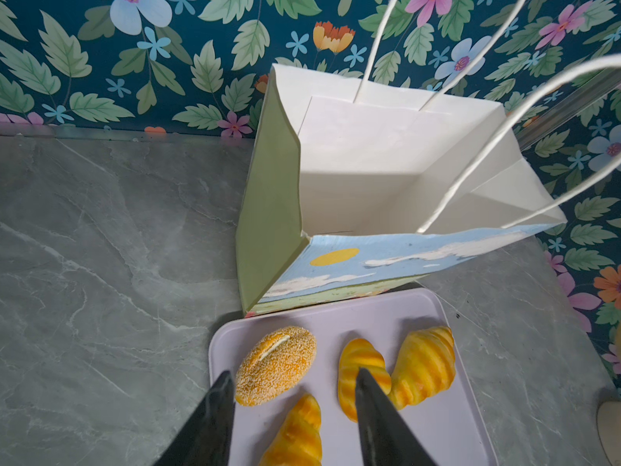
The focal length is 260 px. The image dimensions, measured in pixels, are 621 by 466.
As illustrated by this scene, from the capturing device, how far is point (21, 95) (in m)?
0.33

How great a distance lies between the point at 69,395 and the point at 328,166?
1.157 ft

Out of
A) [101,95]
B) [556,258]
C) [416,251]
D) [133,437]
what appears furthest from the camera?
[556,258]

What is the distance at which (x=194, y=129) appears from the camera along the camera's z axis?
0.45 m

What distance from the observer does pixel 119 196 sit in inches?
13.98

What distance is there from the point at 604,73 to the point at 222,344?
2.820ft

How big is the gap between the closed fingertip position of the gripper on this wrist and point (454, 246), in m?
0.15

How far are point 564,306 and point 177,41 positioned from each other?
0.85 meters

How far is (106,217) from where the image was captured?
339mm

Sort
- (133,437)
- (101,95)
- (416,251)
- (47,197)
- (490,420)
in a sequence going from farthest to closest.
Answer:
(490,420), (101,95), (47,197), (133,437), (416,251)

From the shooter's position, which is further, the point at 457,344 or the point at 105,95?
the point at 457,344

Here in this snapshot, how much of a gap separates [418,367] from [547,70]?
58.1 cm

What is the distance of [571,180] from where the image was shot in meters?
0.64

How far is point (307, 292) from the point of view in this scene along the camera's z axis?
0.840 feet

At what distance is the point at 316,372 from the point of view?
356mm

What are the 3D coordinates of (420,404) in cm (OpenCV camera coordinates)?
(16.1, 23.6, 39.0)

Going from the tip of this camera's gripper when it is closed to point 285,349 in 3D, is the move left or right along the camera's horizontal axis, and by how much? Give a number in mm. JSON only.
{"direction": "left", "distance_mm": 25}

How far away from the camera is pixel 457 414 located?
403 millimetres

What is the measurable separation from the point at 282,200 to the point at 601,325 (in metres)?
0.82

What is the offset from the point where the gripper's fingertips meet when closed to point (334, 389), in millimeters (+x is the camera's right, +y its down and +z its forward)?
(37, 148, 263)

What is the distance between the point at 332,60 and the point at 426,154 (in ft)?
0.75

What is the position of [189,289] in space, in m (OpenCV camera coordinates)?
(-0.163, 0.071, 0.341)

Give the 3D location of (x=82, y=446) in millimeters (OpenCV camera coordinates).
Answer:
(-232, 203, 251)

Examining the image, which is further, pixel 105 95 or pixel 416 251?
pixel 105 95

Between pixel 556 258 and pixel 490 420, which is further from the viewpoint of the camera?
pixel 556 258

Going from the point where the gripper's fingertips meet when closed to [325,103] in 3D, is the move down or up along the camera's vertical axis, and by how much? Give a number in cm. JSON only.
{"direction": "up", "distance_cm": 14.1}

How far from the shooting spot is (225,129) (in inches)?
18.19
